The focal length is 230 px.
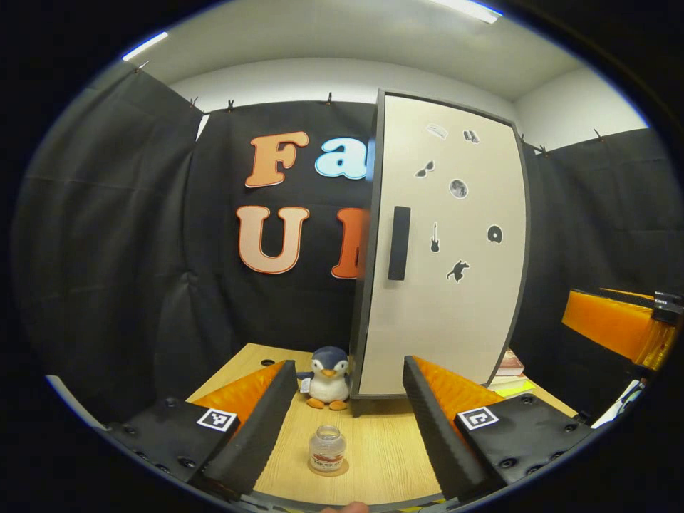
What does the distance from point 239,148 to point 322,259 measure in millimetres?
747

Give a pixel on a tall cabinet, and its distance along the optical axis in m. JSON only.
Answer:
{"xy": [442, 313], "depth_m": 0.419}

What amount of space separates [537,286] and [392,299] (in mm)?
650

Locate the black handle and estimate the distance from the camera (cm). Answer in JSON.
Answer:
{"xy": [397, 241], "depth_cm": 38.8}

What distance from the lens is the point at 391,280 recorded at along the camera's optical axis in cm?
42.1

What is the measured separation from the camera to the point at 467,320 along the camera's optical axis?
1.370 ft

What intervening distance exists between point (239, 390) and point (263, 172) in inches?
39.78

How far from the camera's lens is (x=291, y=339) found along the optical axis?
934 mm

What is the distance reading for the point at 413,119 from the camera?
40.1 cm

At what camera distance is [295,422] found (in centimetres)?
44.7

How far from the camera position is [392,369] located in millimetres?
433

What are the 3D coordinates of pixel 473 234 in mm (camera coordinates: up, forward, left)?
(53, 407, -267)

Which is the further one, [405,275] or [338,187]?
[338,187]

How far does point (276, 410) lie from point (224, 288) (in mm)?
996

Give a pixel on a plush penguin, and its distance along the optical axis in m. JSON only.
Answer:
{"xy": [329, 377], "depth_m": 0.530}

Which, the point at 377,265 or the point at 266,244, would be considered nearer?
the point at 377,265

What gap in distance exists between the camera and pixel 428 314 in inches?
16.55

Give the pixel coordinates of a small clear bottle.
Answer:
(327, 448)

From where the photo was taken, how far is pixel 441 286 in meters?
0.416

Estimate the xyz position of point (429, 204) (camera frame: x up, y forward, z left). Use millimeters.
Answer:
(116, 409, -170)
